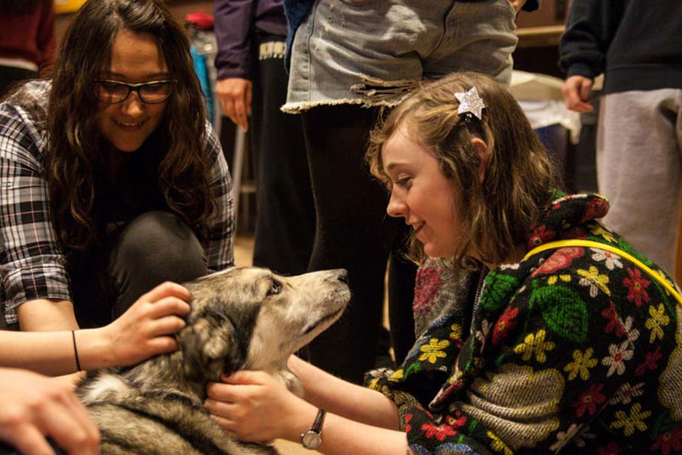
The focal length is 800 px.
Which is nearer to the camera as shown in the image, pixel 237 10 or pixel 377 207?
pixel 377 207

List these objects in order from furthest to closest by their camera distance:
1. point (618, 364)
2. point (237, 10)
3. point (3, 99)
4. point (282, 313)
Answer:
point (237, 10), point (3, 99), point (282, 313), point (618, 364)

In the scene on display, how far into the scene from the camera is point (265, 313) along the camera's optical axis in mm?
1639

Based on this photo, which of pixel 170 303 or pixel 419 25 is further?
pixel 419 25

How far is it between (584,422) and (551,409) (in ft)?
0.29

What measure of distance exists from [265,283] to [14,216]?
642 millimetres

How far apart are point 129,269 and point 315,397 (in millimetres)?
603

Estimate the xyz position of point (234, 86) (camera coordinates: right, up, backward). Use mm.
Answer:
(-339, 450, -2536)

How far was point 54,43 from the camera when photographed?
2.91 meters

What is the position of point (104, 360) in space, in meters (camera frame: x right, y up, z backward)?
(-0.45, -0.25, -1.49)

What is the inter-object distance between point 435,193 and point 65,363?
30.8 inches

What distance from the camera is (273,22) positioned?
266cm

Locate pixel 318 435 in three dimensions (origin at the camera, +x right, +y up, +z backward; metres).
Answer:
(-0.04, -0.37, -1.42)

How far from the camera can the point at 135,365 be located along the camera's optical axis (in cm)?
147

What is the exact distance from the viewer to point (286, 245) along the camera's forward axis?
2799 mm

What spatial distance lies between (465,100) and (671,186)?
1.26 meters

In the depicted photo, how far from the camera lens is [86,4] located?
1.87 metres

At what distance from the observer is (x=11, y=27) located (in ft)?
9.46

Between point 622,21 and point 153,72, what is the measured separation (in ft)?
4.77

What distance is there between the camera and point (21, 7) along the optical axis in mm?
2807

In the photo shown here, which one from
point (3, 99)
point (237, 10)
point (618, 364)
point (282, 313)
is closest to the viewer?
point (618, 364)

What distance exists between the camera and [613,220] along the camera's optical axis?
8.35 ft
